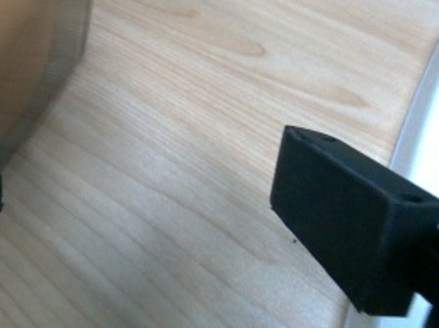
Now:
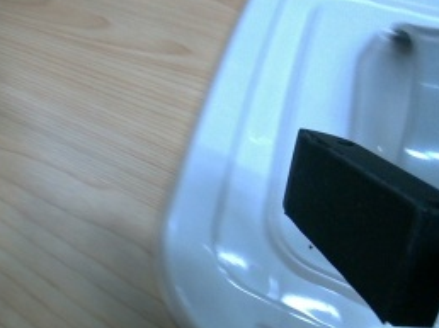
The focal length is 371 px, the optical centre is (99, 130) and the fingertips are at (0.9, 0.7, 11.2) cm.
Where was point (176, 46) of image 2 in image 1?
[349, 95]
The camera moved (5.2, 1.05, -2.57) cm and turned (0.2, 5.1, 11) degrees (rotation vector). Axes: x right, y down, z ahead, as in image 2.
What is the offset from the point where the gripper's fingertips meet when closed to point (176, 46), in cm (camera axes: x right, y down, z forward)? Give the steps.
Match in image 1: (349, 95)
Lens distortion: small
Without the rotation = (349, 95) rotated by (-0.2, -5.1, -11) degrees = (293, 57)
Shift in x = 293 − 176 = 117 px
Pixels from centre = 293 − 99 = 194 px
Depth = (focal length × move right − pixels from centre × move ahead) ÷ shift = (371 × 5.2 − 194 × (-2.57)) ÷ 117 = (1929.2 − (-498.58)) ÷ 117 = 2427.78 ÷ 117 = 20.8 cm
Right of the camera = (x − centre x) × depth ÷ focal length = (176 − 99) × 20.8 ÷ 371 = 4.3 cm
Down from the camera = (y − centre y) × depth ÷ focal length = (46 − 130) × 20.8 ÷ 371 = -4.7 cm
Offset = (right, down, depth) − fingertips = (4.3, -4.7, 20.8) − (0.9, 0.7, 11.2) = (3.4, -5.4, 9.6) cm
If I closed now, would that point be between the fingertips? no
